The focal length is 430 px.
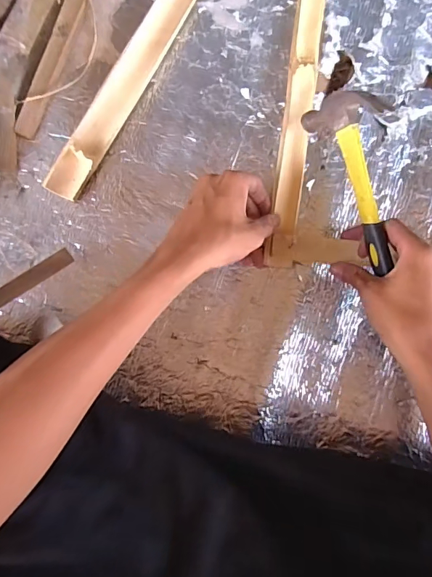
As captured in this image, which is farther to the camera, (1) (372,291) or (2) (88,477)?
(1) (372,291)

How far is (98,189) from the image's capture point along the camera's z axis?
48.1cm

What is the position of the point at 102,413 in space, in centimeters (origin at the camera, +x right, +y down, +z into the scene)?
(-9.4, 10.1, 36.3)

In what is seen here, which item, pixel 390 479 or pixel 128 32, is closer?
pixel 390 479

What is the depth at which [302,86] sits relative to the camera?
1.544ft

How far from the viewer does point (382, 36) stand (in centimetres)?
48.7

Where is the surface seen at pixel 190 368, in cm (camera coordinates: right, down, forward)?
(-2.8, 8.5, 47.3)

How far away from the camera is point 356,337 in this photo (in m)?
0.474

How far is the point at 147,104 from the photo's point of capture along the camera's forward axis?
1.598 ft

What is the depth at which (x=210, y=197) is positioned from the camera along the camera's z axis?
395 mm

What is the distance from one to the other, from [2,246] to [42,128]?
14.4 cm

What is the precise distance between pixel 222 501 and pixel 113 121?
398 mm

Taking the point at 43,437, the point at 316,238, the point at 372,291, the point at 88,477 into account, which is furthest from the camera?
the point at 316,238

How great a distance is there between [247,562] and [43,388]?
0.200 meters

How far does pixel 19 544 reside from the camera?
0.302 m

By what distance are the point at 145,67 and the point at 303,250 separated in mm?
278

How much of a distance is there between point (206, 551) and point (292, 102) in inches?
17.18

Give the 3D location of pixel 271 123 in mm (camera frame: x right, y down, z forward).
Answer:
(64, -193, 484)

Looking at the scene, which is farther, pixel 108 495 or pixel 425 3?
pixel 425 3

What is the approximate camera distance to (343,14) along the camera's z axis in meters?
0.489

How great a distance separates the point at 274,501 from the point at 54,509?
0.166 m

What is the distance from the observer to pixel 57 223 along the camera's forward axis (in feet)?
1.579

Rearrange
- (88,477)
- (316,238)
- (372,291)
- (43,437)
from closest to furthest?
(43,437), (88,477), (372,291), (316,238)
